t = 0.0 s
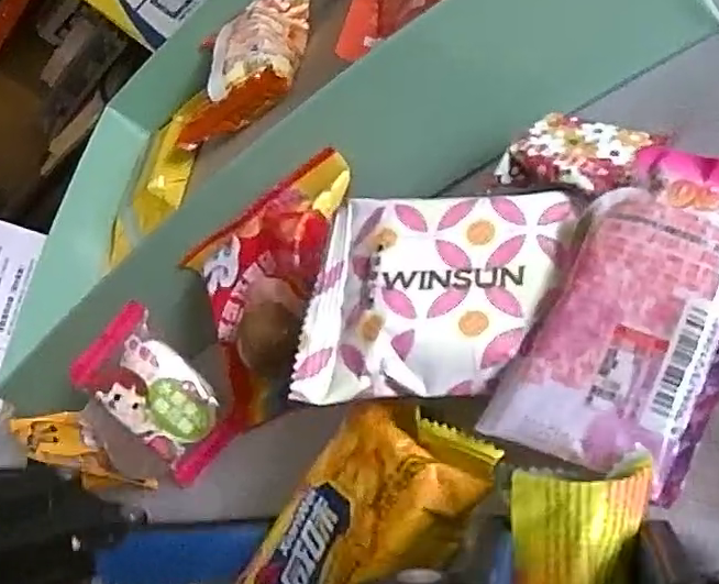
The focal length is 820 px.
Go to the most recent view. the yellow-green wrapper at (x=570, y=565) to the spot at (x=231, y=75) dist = 358 mm
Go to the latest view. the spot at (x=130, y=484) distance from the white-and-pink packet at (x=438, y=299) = 189 mm
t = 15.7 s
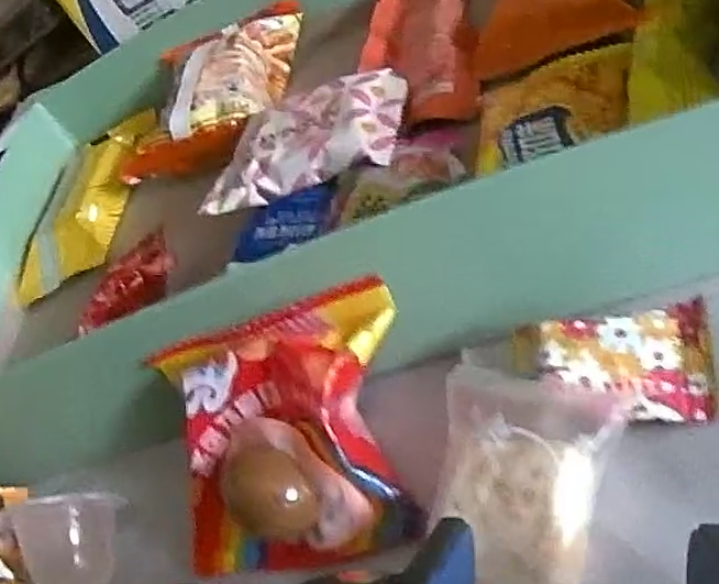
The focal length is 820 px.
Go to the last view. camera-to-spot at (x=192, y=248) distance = 353 mm
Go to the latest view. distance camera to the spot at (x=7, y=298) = 407 mm
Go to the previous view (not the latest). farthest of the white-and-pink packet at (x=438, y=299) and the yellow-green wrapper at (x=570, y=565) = the white-and-pink packet
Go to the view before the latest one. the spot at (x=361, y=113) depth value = 256 mm
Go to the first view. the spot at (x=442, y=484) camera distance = 187 mm
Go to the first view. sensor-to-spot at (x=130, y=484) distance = 329 mm
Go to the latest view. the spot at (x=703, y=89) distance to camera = 204 mm
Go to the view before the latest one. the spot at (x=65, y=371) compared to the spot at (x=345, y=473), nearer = the spot at (x=345, y=473)
